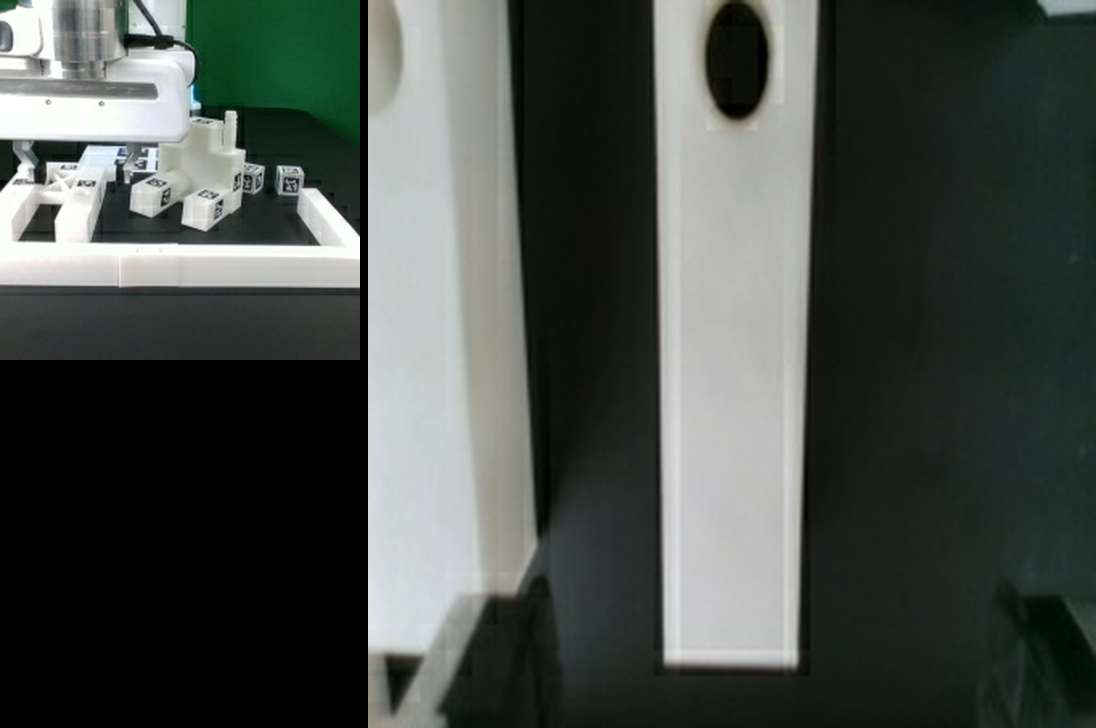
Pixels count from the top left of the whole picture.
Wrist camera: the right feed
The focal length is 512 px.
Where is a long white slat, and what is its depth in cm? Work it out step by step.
Pixel: (737, 391)
Endpoints: (661, 334), (804, 334)
Size in the image = 804 − 661 = 143 px
True size ≈ 3.0 cm
Depth = focal length × true size ÷ size in the image = 512 × 3.0 ÷ 143 = 10.7 cm
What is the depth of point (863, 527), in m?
0.14
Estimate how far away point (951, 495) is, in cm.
14.2
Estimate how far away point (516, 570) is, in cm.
13.2
